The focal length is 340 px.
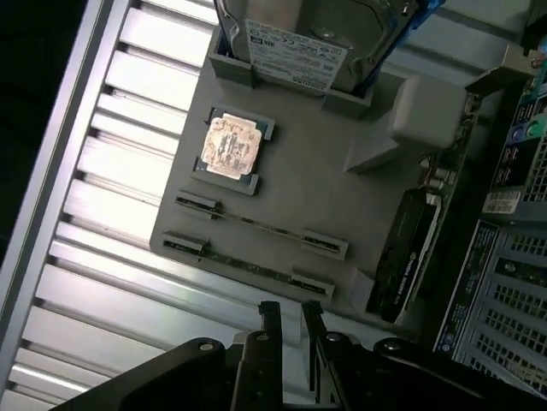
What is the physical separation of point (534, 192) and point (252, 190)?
203mm

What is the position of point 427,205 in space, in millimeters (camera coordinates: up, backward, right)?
(2, -215, 100)

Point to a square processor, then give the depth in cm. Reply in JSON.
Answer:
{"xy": [228, 145], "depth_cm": 27.5}

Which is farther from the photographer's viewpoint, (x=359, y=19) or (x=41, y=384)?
(x=41, y=384)

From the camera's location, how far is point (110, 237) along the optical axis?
0.983ft

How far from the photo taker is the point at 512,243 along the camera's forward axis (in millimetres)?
262

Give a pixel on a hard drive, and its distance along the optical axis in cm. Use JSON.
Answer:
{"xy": [299, 42], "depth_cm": 19.8}

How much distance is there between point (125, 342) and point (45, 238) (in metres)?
0.12

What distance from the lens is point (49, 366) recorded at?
302 millimetres

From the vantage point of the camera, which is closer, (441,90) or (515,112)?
(441,90)

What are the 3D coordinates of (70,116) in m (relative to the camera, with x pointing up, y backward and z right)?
(0.083, -0.299, -0.181)

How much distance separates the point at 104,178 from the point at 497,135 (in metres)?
0.34

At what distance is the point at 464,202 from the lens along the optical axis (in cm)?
29.0

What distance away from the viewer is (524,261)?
0.795 feet

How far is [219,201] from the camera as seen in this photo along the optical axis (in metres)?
0.29

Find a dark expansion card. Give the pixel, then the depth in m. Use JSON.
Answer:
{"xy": [405, 258], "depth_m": 0.219}

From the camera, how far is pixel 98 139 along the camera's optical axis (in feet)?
0.98

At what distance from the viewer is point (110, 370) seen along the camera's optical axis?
30.0 centimetres

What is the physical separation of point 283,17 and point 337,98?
0.09 metres

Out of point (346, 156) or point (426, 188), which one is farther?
point (346, 156)

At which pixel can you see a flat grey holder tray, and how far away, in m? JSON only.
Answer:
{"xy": [317, 188], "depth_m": 0.288}
